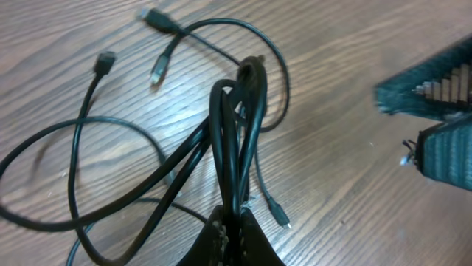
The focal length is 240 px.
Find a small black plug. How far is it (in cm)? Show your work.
Pixel: (105, 59)
Opposite edges: (98, 74), (109, 51)
Span in the image = sqrt((109 - 98)**2 + (74 - 51)**2) = 25 px
Real span ~ 2.6 cm
Depth = focal length * real span / span in the image = 240 * 2.6 / 25 = 25.0 cm
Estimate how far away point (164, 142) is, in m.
0.242
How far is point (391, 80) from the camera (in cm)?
15.7
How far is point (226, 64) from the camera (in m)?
0.269
